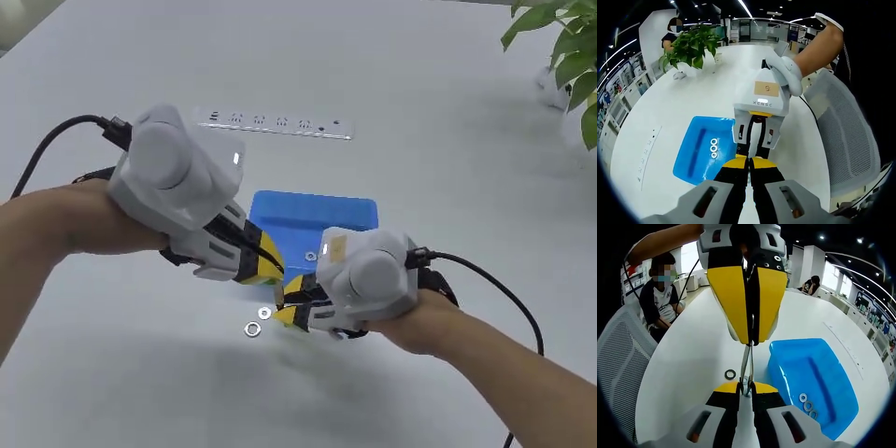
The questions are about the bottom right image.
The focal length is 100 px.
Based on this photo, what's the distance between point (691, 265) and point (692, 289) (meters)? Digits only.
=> 1.26
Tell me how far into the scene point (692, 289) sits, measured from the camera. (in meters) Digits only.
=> 3.30
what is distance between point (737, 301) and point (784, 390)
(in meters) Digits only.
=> 0.11
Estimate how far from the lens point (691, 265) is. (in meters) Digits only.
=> 2.95
